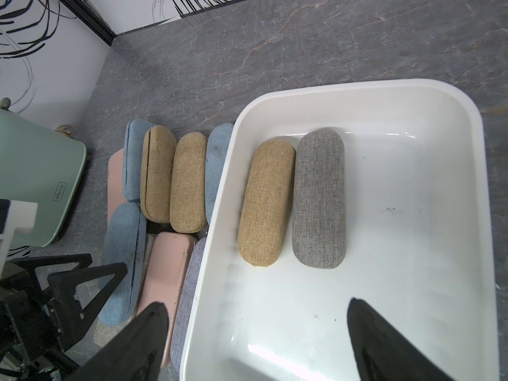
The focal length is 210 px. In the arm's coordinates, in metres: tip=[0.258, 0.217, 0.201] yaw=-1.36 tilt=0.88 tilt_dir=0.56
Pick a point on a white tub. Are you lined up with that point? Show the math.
White tub: at (268, 330)
Where the gripper would land if lowered straight down: (317, 287)
Error right in the image ≈ -0.063 m
Error up in the image ≈ -0.047 m
Image right, in the arm's axes = (cos(yaw), sin(yaw)) = (cos(-1.36), sin(-1.36)) = (0.209, -0.978)
Image up, in the arm's axes = (-sin(yaw), cos(yaw)) = (0.978, 0.209)
Move = error right × image right + error up × image up = -0.063 × (0.209, -0.978) + (-0.047) × (0.978, 0.209) = (-0.059, 0.052) m
Goal = tip + move = (0.258, 0.217) + (-0.059, 0.052) = (0.199, 0.269) m
Length of the move = √((-0.059)² + 0.052²) = 0.079 m
Lined up (within 0.02 m)? 0.079 ≥ 0.02, so no
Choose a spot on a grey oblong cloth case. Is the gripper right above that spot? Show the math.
Grey oblong cloth case: at (319, 193)
Where the gripper would land if lowered straight down: (317, 287)
Error right in the image ≈ 0.016 m
Error up in the image ≈ 0.096 m
Image right, in the arm's axes = (cos(yaw), sin(yaw)) = (cos(-1.36), sin(-1.36)) = (0.209, -0.978)
Image up, in the arm's axes = (-sin(yaw), cos(yaw)) = (0.978, 0.209)
Move = error right × image right + error up × image up = 0.016 × (0.209, -0.978) + 0.096 × (0.978, 0.209) = (0.097, 0.004) m
Goal = tip + move = (0.258, 0.217) + (0.097, 0.004) = (0.355, 0.221) m
Length of the move = √(0.097² + 0.004²) = 0.097 m
Lined up (within 0.02 m)? 0.097 ≥ 0.02, so no
